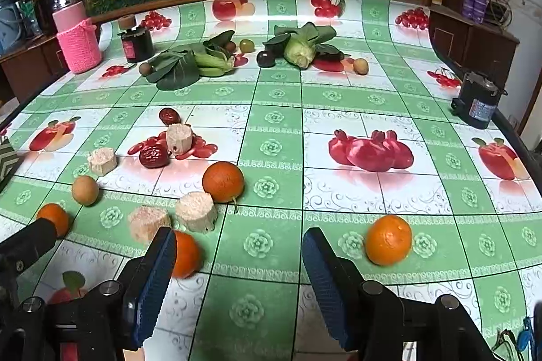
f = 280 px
Should a person facing the camera turn right to look at the orange at x=387, y=242?
No

Dragging a cursor across the photo from the left edge to the right edge, which would it pass first, the tangerine at x=188, y=251 or the orange at x=387, y=242?
The tangerine

